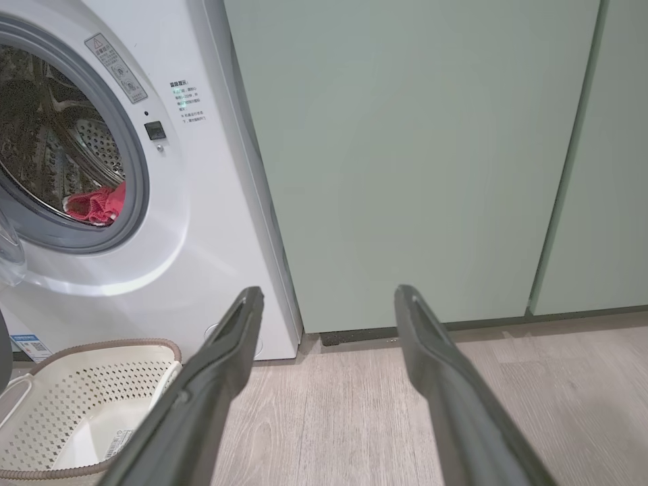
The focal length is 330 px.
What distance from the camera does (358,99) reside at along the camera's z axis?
0.436 meters

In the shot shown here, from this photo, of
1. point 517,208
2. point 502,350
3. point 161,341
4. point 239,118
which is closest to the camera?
point 239,118

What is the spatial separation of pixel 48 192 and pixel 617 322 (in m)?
1.212

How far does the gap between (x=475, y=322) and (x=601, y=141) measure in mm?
365

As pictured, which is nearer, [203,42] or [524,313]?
[203,42]

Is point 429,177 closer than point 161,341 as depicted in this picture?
Yes

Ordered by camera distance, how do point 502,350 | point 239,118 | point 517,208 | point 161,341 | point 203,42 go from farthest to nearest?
point 502,350, point 161,341, point 517,208, point 239,118, point 203,42

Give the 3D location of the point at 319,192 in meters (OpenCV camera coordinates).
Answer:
(-0.006, -0.074, 0.502)

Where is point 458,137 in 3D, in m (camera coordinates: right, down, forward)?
(0.182, -0.142, 0.456)

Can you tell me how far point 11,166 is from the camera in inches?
24.19

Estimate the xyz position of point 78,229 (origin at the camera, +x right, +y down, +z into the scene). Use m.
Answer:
(-0.451, -0.025, 0.610)

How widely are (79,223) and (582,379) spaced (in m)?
0.990

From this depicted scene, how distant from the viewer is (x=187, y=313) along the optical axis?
0.626 metres

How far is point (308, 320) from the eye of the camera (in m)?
0.641

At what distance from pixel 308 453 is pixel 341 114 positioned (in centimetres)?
53.9

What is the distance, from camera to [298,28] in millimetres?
399

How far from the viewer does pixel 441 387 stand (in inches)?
2.82

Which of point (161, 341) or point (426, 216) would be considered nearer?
point (426, 216)

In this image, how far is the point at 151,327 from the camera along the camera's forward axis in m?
0.650

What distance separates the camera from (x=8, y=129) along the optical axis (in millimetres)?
622

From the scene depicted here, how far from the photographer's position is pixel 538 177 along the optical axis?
0.481 meters

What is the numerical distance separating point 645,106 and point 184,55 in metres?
0.587

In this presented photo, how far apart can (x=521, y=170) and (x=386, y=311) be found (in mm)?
322
